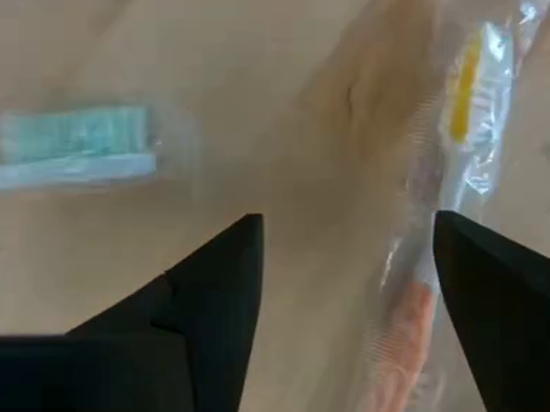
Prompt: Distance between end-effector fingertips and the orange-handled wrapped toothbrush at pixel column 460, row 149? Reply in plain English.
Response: Straight-line range from the fingertips to the orange-handled wrapped toothbrush at pixel column 460, row 149: 34 mm.

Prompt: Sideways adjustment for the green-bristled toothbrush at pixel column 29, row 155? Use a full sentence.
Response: For the fingers to line up with the green-bristled toothbrush at pixel column 29, row 155, the hand should shift 74 mm left.

